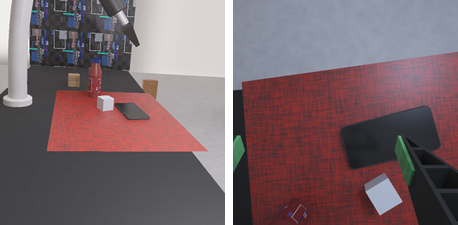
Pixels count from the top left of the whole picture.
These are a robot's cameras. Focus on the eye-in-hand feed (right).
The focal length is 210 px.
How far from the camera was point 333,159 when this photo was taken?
1.156 feet

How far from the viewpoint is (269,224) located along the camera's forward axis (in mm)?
257

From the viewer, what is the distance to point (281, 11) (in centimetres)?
109.3

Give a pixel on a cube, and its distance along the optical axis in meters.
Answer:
(382, 193), 0.307 meters

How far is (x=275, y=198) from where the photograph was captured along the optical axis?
0.351 metres

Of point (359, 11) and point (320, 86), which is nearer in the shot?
point (320, 86)

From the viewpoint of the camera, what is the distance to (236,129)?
1.194 ft

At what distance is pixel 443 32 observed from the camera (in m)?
1.046

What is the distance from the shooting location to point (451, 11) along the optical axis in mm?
1053

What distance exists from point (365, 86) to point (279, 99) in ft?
0.509

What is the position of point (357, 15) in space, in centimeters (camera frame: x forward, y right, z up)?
(107.3, 6.2, 50.3)

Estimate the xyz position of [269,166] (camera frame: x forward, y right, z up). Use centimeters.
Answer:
(35.6, -13.3, -9.5)

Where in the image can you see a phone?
[383,134]

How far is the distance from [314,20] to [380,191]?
1005mm

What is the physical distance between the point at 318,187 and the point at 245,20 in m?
1.094

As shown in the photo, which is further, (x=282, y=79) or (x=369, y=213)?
(x=282, y=79)

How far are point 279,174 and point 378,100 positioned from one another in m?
0.214

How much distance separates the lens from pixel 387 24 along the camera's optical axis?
106.2 cm

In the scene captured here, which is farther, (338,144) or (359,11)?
(359,11)
